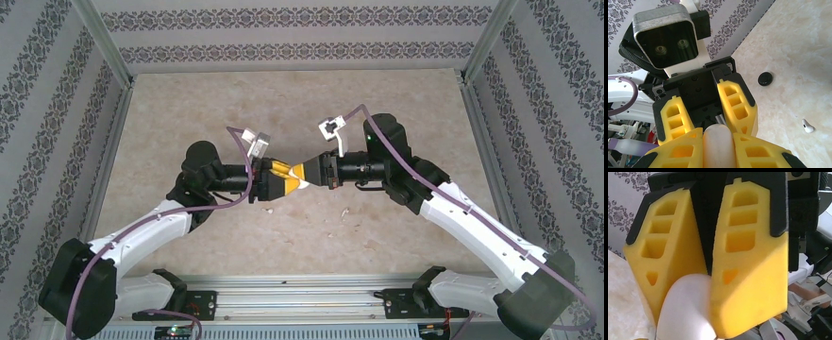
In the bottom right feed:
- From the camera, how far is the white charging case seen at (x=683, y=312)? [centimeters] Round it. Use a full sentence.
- From the viewpoint of this photo, the white charging case seen at (x=683, y=312) is 7 centimetres away.
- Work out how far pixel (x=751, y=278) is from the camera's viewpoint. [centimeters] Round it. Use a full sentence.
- The distance between the lens and pixel (x=751, y=278) is 7 centimetres.
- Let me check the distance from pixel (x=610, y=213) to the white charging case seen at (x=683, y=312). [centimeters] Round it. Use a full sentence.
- The actual distance between pixel (x=610, y=213) and the white charging case seen at (x=683, y=312) is close to 68 centimetres.
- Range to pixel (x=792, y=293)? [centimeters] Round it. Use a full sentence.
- The distance from the camera to pixel (x=792, y=293) comes out to 146 centimetres.
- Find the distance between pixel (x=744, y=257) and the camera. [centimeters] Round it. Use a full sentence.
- From the lens, pixel (x=744, y=257) is about 8 centimetres away.
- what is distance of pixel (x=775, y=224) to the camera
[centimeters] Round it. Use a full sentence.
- Pixel (x=775, y=224) sits 8 centimetres from the camera.
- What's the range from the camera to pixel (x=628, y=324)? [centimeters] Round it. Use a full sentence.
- Along the camera's viewing axis, pixel (x=628, y=324) is 46 centimetres out.
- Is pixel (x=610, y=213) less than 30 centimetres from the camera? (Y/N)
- N
